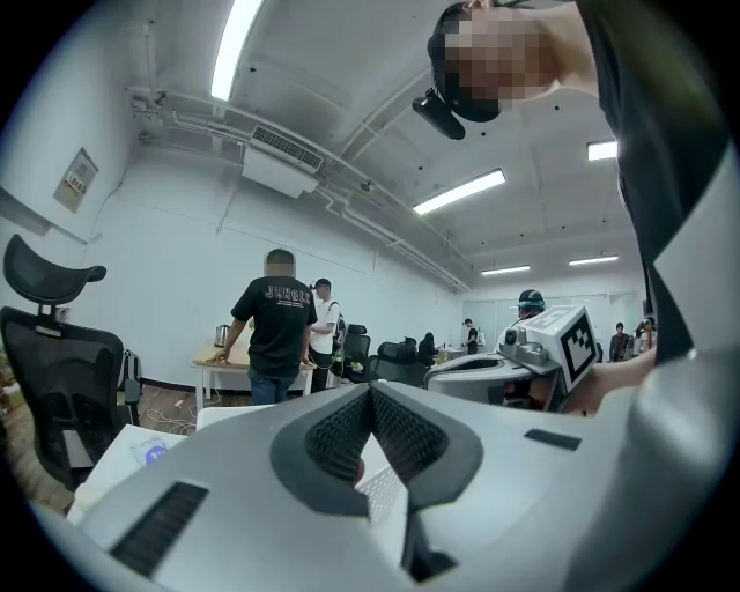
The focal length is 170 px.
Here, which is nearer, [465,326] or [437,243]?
[437,243]

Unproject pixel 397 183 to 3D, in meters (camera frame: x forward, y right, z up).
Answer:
(2.856, 0.511, 2.074)

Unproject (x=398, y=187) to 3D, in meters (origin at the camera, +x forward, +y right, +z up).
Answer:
(2.963, 0.547, 2.046)

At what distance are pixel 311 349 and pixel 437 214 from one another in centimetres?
369.9

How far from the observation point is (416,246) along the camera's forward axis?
3.930 m

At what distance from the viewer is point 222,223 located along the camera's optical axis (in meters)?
1.861

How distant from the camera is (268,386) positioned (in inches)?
38.12

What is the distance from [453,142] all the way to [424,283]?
3.359 meters

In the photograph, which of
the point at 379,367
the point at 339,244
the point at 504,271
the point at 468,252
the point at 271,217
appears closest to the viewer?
the point at 379,367

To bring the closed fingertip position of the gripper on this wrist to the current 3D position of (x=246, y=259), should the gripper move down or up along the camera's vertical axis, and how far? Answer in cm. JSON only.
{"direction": "up", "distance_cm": 56.0}

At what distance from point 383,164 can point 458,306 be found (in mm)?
5067

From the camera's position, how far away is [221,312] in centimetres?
186.3

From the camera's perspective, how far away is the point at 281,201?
2391 mm

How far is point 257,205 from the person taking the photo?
84.96 inches

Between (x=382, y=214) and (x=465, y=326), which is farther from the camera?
(x=465, y=326)

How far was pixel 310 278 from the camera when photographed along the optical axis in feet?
8.835

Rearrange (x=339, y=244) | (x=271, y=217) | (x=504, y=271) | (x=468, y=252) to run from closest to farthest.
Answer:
1. (x=271, y=217)
2. (x=339, y=244)
3. (x=504, y=271)
4. (x=468, y=252)

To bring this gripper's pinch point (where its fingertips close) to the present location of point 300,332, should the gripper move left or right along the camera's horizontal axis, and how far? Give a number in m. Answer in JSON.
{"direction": "left", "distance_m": 0.461}

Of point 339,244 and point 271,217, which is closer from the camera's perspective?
point 271,217

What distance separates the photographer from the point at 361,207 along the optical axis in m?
2.943

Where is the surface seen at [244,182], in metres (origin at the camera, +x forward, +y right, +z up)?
(1.996, -1.853, 1.701)

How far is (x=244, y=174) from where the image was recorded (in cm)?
180.1

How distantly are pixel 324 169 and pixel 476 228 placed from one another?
146.98 inches

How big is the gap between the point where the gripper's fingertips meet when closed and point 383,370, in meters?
1.502

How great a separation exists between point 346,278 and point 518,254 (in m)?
5.173

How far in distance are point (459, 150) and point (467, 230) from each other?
238.2cm

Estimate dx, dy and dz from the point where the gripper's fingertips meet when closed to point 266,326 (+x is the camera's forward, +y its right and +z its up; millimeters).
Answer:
(841, -623, -129)
